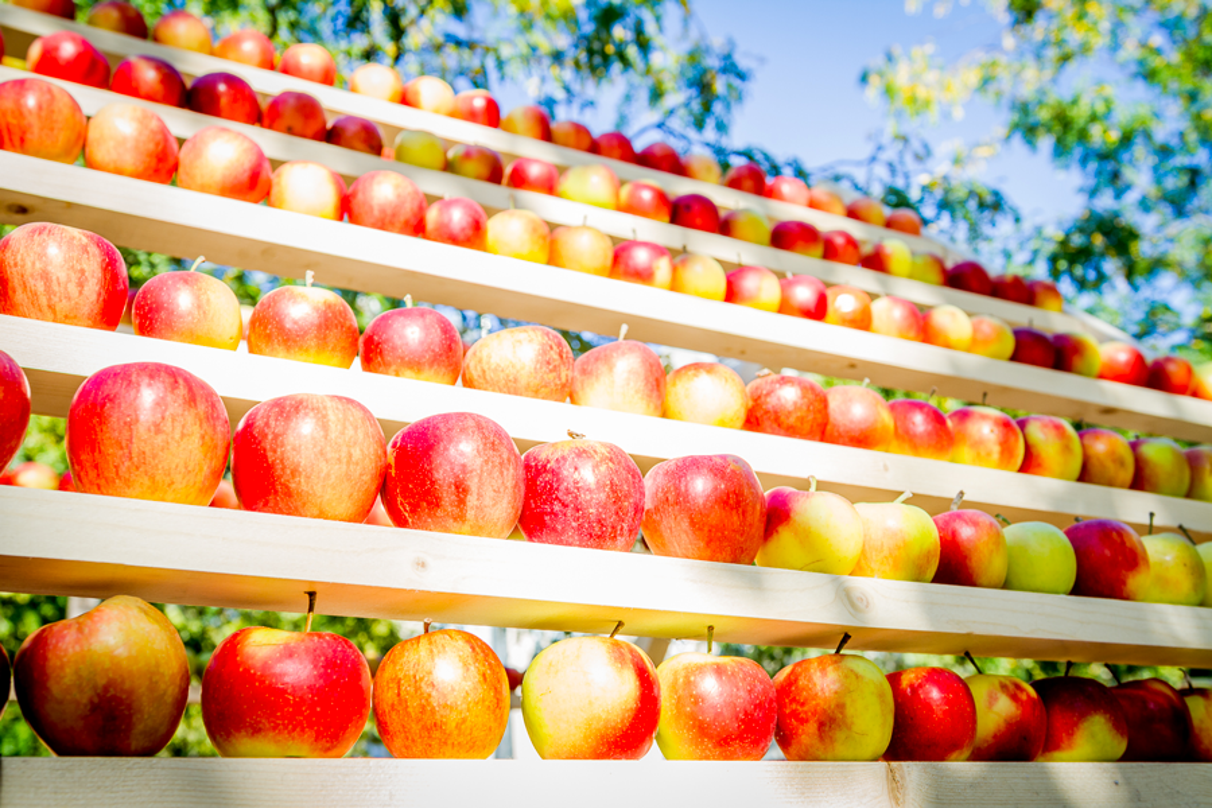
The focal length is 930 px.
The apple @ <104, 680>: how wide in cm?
~8.0 cm

